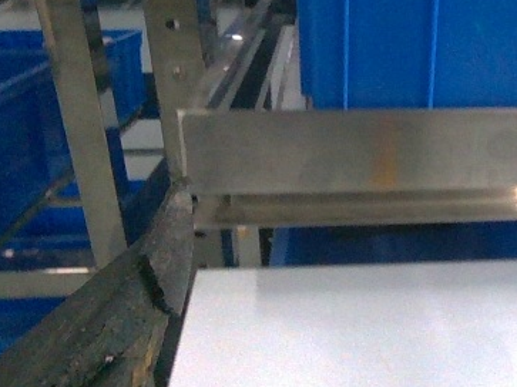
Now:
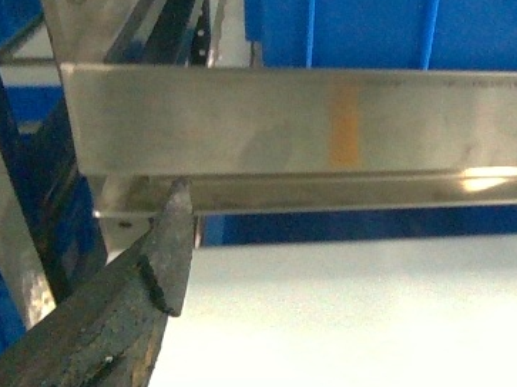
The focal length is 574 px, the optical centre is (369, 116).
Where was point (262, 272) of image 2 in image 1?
[316, 286]
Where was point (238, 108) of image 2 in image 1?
[296, 142]
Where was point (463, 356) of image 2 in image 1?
[479, 347]
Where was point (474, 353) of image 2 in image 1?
[489, 345]
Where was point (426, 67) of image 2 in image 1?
[431, 107]
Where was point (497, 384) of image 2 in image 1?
[508, 368]
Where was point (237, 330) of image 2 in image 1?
[296, 326]
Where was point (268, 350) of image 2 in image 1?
[320, 340]
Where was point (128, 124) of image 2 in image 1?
[220, 155]
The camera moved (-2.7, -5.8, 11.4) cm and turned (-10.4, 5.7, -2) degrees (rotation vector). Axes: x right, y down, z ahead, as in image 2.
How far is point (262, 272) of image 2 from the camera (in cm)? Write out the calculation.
Same point in image 1: (316, 286)
Lens distortion: small
With the camera's turn undone = (316, 286) rotated by (10.4, -5.7, 2) degrees = (256, 176)
Disparity in y = 176 − 272 = -96 px
Pixels from centre = 176 − 116 = 60 px
Depth = (focal length × move down − pixels from centre × move ahead) / disparity = (574 × (-5.8) − 60 × 11.4) / (-96) = (-3329.2 − 684) / (-96) = -4013.2 / (-96) = 41.8 cm
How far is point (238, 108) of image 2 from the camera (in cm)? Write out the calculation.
Same point in image 1: (296, 142)
Lens distortion: small
With the camera's turn undone = (296, 142) rotated by (10.4, -5.7, 2) degrees = (237, 33)
Disparity in y = 33 − 108 = -75 px
Pixels from centre = 33 − 116 = -83 px
Depth = (focal length × move down − pixels from centre × move ahead) / disparity = (574 × (-5.8) − (-83) × 11.4) / (-75) = (-3329.2 − (-946.2)) / (-75) = -2383 / (-75) = 31.8 cm
